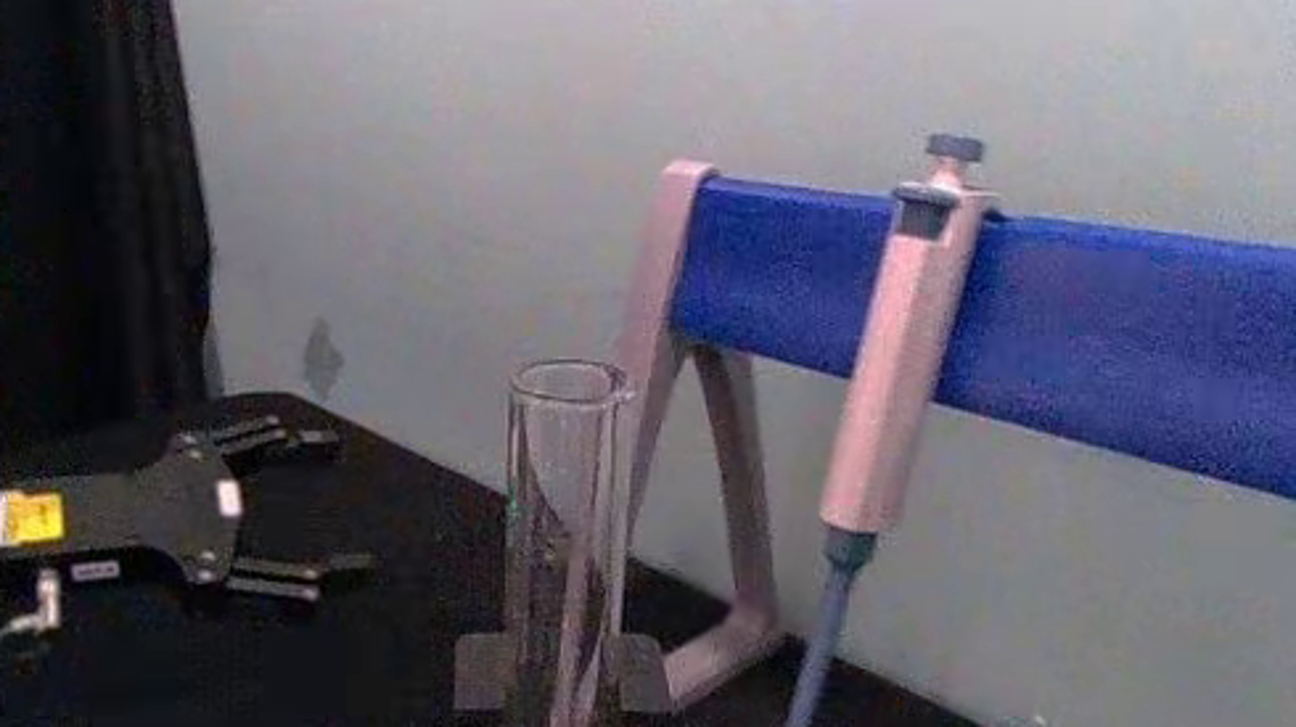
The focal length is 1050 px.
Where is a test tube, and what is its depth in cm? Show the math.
Position in the image: (564, 548)
Endpoints: (507, 616), (621, 619)
Apparent size = √((621 - 507)² + (619 - 616)²) = 114 px
Actual size ≈ 1.5 cm
Distance from the camera = focal length × actual size / apparent size = 1050 × 1.5 / 114 = 13.8 cm
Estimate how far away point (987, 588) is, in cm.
49.5
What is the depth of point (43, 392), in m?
1.048
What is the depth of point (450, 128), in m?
0.736
